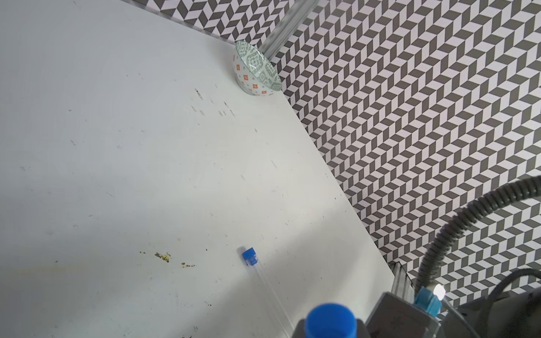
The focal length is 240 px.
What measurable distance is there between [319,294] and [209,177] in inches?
10.04

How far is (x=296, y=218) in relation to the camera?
465 millimetres

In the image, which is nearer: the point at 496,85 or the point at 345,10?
the point at 496,85

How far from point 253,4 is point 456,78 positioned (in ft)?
1.671

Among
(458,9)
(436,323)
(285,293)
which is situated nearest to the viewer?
(436,323)

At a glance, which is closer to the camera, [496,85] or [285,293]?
[285,293]

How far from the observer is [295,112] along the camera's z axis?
763 millimetres

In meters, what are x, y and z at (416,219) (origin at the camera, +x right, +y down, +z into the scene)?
(0.409, 0.132, 0.616)

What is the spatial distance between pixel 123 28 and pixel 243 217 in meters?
0.326

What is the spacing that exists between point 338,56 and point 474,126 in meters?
0.387

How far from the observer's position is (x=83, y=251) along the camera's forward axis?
0.242 meters

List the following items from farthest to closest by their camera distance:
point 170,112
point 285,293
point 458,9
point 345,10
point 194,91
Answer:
point 345,10 → point 458,9 → point 194,91 → point 170,112 → point 285,293

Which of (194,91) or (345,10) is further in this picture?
(345,10)

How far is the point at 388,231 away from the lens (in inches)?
25.96

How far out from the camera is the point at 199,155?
1.273 feet

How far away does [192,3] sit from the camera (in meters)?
0.523

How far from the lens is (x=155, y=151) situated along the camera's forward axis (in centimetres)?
34.4

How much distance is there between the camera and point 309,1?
0.673 meters

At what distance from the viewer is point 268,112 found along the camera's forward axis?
1.987 feet

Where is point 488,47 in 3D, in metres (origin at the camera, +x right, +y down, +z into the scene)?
(0.489, -0.260, 0.484)

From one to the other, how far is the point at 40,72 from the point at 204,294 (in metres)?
0.279

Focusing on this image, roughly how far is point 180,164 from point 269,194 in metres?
0.159

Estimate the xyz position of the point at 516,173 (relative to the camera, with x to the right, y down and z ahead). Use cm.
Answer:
(58.0, 0.7, 48.4)
